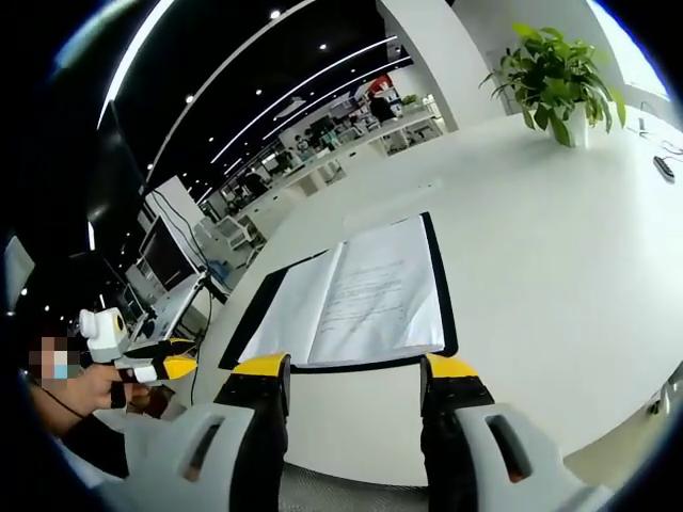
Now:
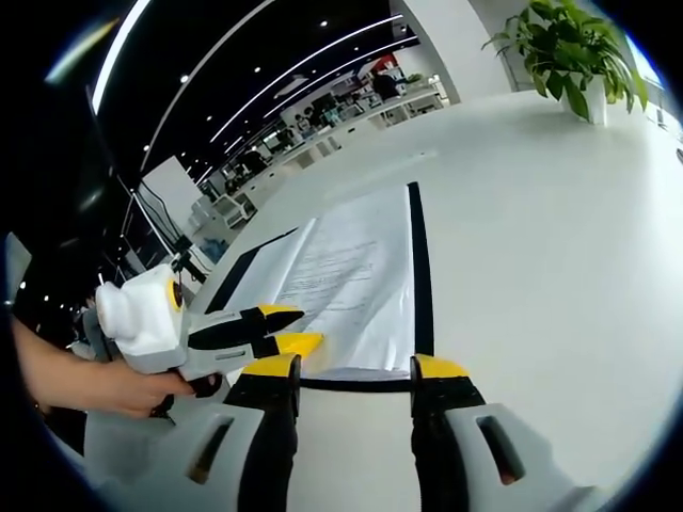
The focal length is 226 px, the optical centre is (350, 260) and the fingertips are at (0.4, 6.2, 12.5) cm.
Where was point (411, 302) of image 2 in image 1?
[437, 306]
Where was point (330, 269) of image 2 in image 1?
[366, 282]
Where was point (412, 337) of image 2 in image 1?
[441, 332]
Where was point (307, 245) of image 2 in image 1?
[342, 265]
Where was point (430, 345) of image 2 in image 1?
[454, 339]
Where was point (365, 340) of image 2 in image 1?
[410, 330]
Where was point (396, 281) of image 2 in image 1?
[425, 289]
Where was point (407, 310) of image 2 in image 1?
[437, 312]
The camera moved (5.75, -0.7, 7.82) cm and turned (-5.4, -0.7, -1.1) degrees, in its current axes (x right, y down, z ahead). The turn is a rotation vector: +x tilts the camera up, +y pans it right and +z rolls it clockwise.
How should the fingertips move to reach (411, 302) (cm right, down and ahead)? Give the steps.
Match in image 1: (437, 306)
Lens distortion: too large to triangulate
Estimated depth ≈ 18.5 cm
Right of the camera ≈ 5.2 cm
Down from the camera ≈ 3.5 cm
Offset = (right, down, depth) − fingertips = (5.2, 3.5, 18.5) − (0.4, 6.2, 12.5) = (4.8, -2.7, 6.0) cm
If I closed now, would that point be between the fingertips? no
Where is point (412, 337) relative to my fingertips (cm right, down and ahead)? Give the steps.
Match in image 1: (441, 332)
Lens distortion: too large to triangulate
Estimated depth ≈ 16.1 cm
Right of the camera ≈ 4.7 cm
Down from the camera ≈ 5.9 cm
Offset = (right, down, depth) − fingertips = (4.7, 5.9, 16.1) − (0.4, 6.2, 12.5) = (4.3, -0.3, 3.6) cm
If I closed now, would that point be between the fingertips? no
